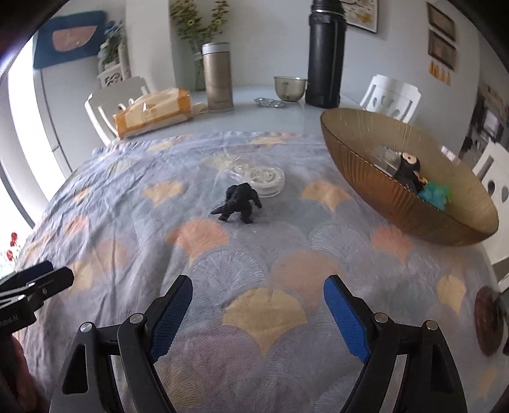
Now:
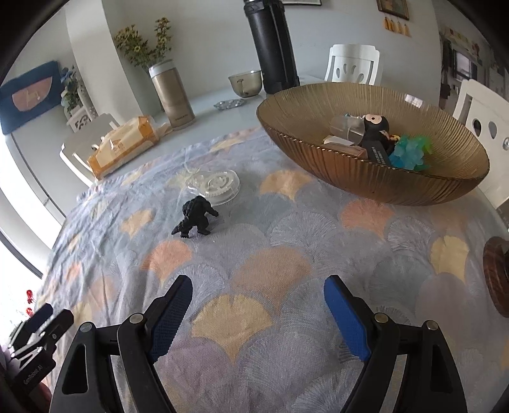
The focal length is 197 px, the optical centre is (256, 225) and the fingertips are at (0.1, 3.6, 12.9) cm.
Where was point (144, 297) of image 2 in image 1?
[166, 273]
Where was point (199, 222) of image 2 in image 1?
[245, 209]
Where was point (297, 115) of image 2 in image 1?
[344, 134]
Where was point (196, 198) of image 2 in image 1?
[244, 185]
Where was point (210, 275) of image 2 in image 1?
[248, 265]
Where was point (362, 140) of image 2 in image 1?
[396, 174]
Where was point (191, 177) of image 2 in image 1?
[234, 163]
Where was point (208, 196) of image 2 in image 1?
[253, 186]
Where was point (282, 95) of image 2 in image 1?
[339, 111]
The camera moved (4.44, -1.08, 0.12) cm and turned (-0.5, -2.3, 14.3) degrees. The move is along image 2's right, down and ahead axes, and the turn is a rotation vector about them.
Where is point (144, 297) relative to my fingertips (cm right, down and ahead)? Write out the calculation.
Match in image 1: (166, 273)
Lens distortion: too large to triangulate
Depth ≈ 14.6 cm
Right of the camera ≈ -9.9 cm
Down from the camera ≈ 6.4 cm
Offset = (right, down, depth) - fingertips = (-9.9, 6.4, 14.6) - (0.1, 3.6, 12.9) = (-10.0, 2.8, 1.7) cm
If I closed now, would that point be between the fingertips? no
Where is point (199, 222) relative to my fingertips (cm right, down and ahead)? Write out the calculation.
Match in image 1: (245, 209)
Lens distortion: small
Corrected for the turn = (245, 209) rotated by (0.5, 2.3, -14.3) degrees = (249, 210)
Parallax in x = 249 - 199 = 50 px
Pixels from centre = 249 - 256 = -7 px
Depth = (focal length · move right - pixels from centre · move ahead) / parallax = (197 · 4.44 - (-7) · 0.12) / 50 = (874.68 - (-0.84)) / 50 = 875.52 / 50 = 17.5 cm
Right of the camera = (x - centre x) · depth / focal length = (199 - 256) · 17.5 / 197 = -5.1 cm
Down from the camera = (y - centre y) · depth / focal length = (222 - 225) · 17.5 / 197 = -0.3 cm
Offset = (right, down, depth) - fingertips = (-5.1, -0.3, 17.5) - (0.1, 3.6, 12.9) = (-5.2, -3.9, 4.6) cm
If I closed now, would that point be between the fingertips? no
